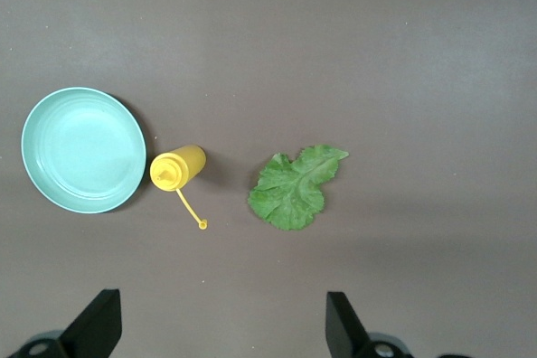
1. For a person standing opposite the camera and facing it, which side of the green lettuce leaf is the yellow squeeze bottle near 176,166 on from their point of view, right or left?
right
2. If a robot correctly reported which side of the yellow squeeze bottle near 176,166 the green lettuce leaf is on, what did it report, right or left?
right
